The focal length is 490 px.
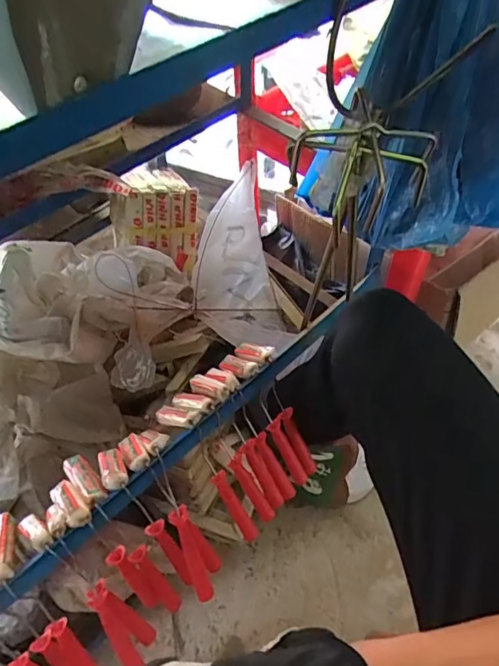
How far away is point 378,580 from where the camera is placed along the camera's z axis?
91.9 cm

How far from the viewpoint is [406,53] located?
1.660ft

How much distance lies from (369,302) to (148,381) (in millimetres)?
462

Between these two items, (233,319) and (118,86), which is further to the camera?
(233,319)

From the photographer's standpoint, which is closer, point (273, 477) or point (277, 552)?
point (273, 477)

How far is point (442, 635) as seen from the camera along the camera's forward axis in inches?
12.96

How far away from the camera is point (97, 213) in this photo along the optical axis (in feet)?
3.666

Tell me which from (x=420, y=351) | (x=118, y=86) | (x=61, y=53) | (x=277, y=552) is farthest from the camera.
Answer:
(x=277, y=552)

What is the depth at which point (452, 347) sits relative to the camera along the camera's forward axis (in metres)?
0.481

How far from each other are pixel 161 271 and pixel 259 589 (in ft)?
2.024

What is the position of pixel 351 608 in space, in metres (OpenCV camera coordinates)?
(0.183, 0.495, 0.888)

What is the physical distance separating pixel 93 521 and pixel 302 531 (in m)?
0.542

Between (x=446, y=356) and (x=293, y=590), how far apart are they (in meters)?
0.635

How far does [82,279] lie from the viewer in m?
0.809

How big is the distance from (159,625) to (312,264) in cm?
75.3

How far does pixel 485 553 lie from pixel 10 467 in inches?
24.28

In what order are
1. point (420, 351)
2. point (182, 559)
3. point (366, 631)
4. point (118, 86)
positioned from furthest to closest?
point (366, 631)
point (182, 559)
point (420, 351)
point (118, 86)

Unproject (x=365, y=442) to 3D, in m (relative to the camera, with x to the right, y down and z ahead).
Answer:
(0.109, 0.102, 0.464)

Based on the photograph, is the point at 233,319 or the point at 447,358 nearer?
the point at 447,358

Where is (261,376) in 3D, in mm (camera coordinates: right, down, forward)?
(16, 58, 672)

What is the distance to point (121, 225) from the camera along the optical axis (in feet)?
3.446

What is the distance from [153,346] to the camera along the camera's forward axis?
0.969 meters

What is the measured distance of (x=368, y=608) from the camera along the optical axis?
0.888 m
